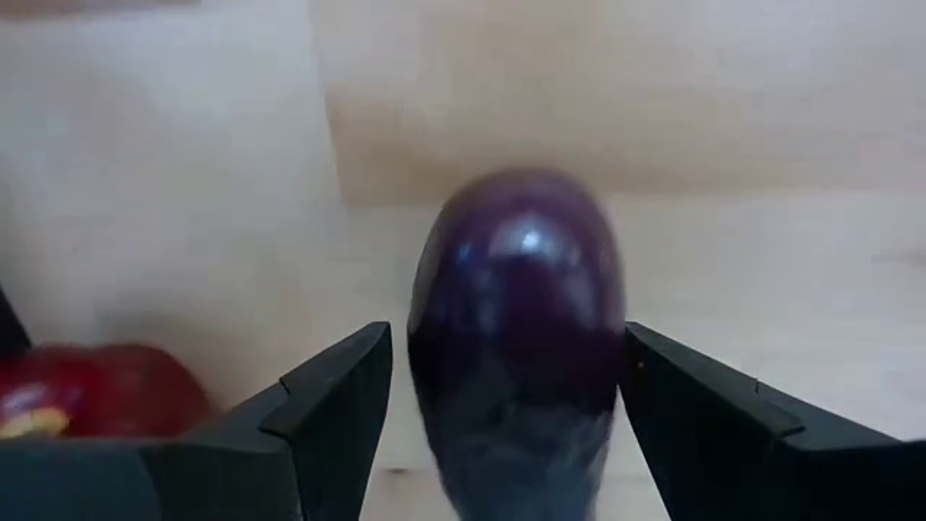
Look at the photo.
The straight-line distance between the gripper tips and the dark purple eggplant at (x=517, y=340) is 0.023 m.
